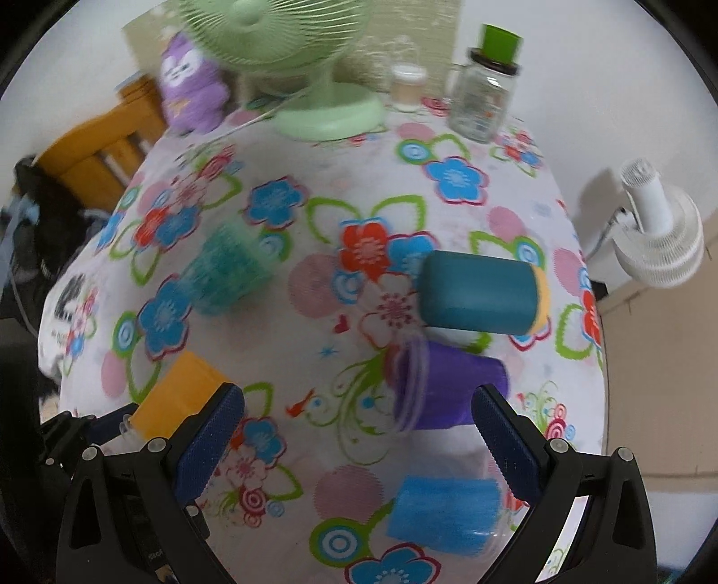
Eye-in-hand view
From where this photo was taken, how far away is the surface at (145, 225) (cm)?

29.4 cm

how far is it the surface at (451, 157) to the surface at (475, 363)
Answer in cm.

28.3 cm

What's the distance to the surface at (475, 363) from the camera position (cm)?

17.4 cm

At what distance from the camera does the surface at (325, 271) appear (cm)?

26.0 cm

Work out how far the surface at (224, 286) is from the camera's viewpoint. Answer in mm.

207 mm

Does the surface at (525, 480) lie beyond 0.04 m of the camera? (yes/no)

yes

